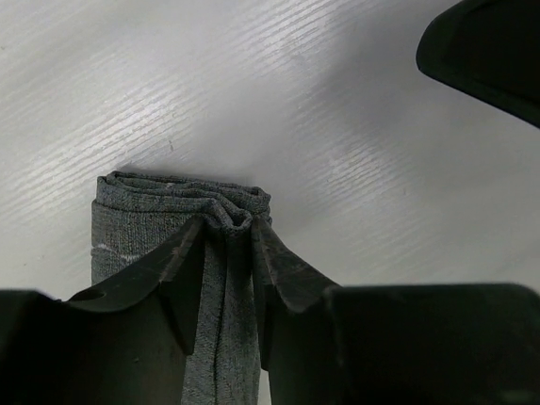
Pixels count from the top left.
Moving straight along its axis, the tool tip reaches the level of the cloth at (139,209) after 0.8 centimetres.
